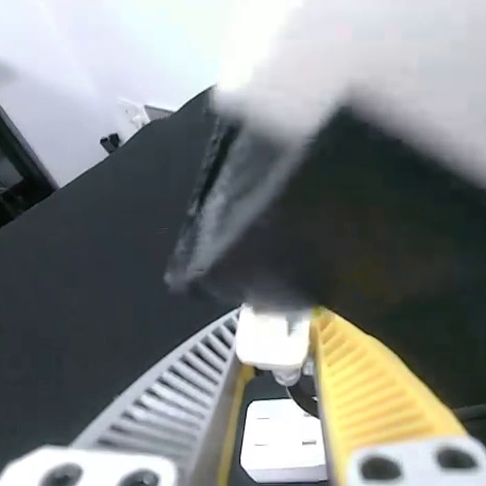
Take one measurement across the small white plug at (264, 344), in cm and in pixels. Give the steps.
True size ≈ 1.7 cm
Edges: (236, 341), (307, 351)
Apparent size = sqrt((307 - 236)^2 + (351 - 341)^2) = 72 px
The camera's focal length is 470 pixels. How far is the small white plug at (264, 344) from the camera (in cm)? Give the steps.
Distance from the camera = focal length * true size / apparent size = 470 * 1.7 / 72 = 11.1 cm
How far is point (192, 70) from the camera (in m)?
1.18
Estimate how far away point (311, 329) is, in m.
0.11
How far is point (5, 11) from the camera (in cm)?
131.2
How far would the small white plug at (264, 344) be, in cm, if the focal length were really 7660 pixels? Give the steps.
Distance from the camera = focal length * true size / apparent size = 7660 * 1.7 / 72 = 180.9 cm
